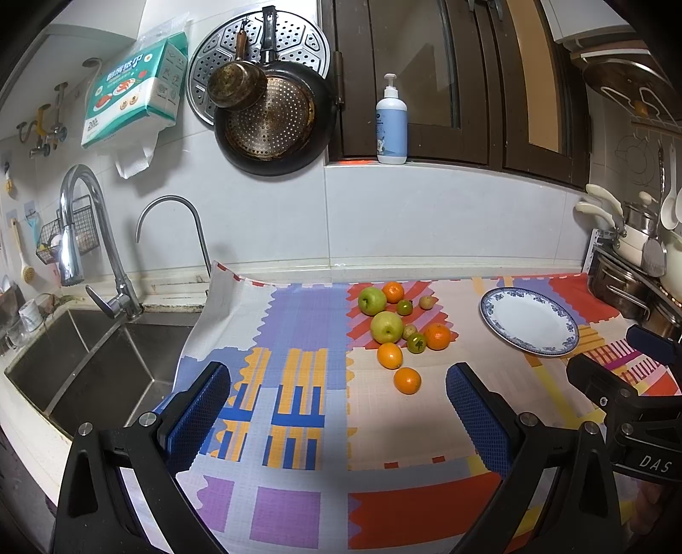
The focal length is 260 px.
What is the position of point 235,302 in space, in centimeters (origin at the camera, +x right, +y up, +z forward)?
(-20.6, -2.6, 49.9)

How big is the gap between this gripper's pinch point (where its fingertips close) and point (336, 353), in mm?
250

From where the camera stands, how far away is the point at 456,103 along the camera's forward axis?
425 millimetres

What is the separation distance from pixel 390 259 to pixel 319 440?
1.264 ft

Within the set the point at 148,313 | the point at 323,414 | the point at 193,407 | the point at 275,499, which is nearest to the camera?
the point at 193,407

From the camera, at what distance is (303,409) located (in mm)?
287

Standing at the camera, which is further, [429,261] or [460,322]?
[429,261]

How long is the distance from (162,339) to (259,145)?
1.444ft

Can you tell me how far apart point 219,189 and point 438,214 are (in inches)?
17.48

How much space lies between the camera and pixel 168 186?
45.4 centimetres

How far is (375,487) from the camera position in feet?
0.641

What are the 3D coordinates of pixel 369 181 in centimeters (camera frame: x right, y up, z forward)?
(5.9, 20.2, 45.7)

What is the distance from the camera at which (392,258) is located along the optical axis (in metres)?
0.534

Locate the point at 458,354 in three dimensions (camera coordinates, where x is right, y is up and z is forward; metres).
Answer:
(0.177, -0.096, 0.351)

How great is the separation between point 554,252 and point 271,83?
2.424ft

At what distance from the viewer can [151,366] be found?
498 millimetres

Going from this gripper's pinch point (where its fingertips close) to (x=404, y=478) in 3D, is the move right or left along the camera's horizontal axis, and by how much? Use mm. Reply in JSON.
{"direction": "right", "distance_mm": 65}

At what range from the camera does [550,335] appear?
0.352 metres

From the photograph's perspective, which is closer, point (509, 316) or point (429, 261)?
point (509, 316)

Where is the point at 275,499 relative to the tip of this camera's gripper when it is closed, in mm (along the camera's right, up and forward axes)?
(-59, -164, 54)

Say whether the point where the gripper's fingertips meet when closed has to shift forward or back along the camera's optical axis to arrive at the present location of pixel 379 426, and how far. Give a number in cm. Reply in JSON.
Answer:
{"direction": "forward", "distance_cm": 13.1}

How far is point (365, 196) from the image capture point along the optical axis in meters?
0.472

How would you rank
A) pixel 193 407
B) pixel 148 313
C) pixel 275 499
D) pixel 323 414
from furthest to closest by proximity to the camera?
pixel 148 313 → pixel 323 414 → pixel 275 499 → pixel 193 407

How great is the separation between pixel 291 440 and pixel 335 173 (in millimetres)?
431

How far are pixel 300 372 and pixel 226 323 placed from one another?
0.197 m

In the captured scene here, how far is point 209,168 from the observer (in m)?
0.440

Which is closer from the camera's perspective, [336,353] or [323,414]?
[323,414]
